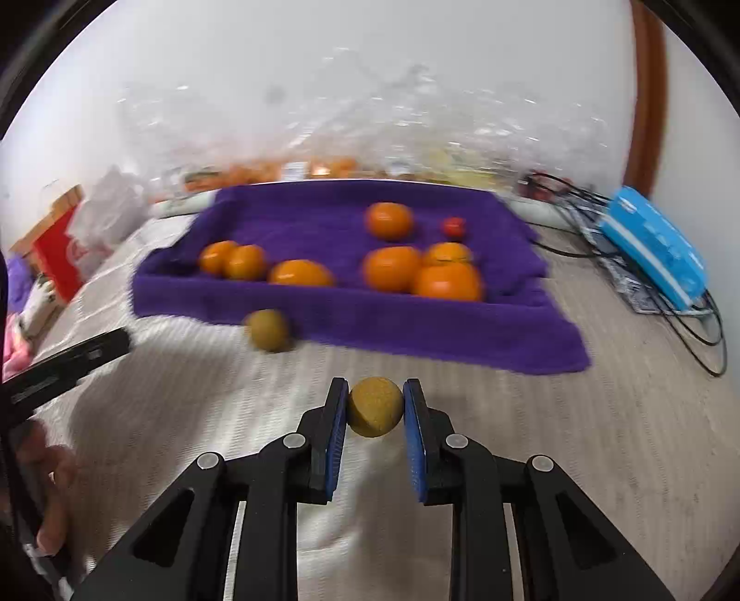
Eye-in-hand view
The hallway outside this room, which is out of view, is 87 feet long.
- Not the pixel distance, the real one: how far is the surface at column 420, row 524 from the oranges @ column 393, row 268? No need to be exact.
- The 3D distance between the surface at column 420, row 524 and the oranges @ column 393, row 268 comes to 15 cm.
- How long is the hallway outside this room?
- 87 feet
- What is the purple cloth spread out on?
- A table with a light-coloured cover
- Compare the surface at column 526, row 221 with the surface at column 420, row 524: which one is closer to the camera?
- Between the surface at column 526, row 221 and the surface at column 420, row 524, the one closer to the camera is the surface at column 420, row 524.
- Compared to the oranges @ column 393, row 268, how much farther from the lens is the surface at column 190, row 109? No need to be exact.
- From the camera, the surface at column 190, row 109 is more distant than the oranges @ column 393, row 268 by 9 cm.
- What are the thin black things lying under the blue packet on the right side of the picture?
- Cables
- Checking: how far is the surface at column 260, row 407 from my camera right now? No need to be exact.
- The range from the camera to the surface at column 260, row 407 is 15 cm.
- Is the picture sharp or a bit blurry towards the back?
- A bit blurry
